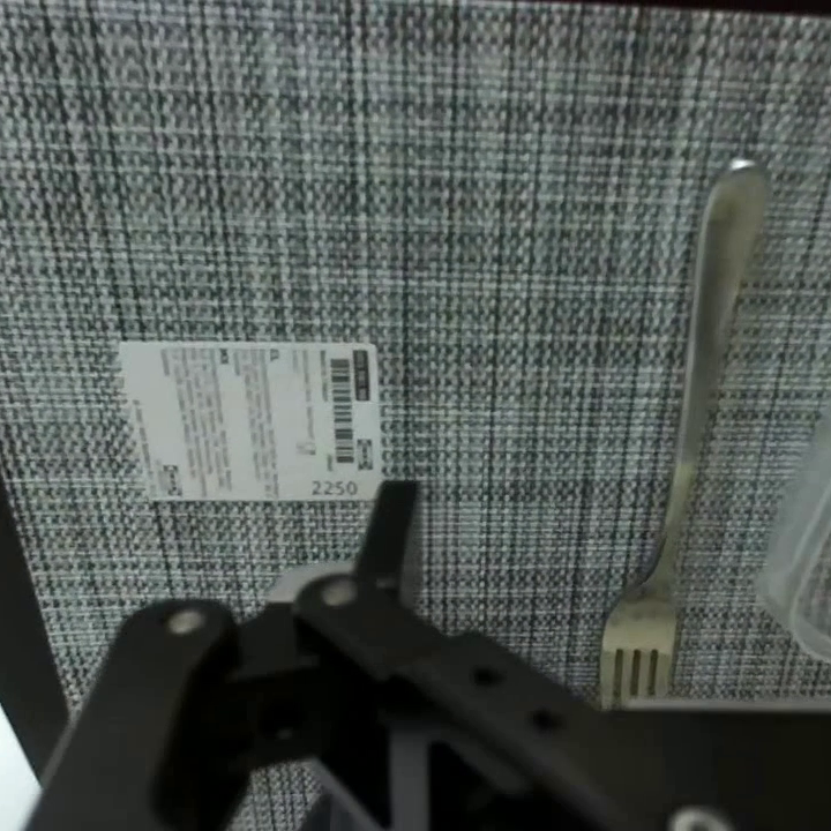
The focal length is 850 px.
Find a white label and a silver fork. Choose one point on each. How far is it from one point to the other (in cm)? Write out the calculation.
White label: at (252, 423), depth ≈ 21.1 cm
Silver fork: at (698, 357), depth ≈ 20.4 cm
Difference across the image ≈ 11.1 cm
Depth difference = 21.1 − 20.4 = 0.7 cm
Total distance = √(difference across the image² + depth difference²) = √(11.1² + 0.7²) = 11.1 cm
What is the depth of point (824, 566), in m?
0.243
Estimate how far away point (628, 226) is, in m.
0.193
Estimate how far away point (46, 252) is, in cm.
18.8
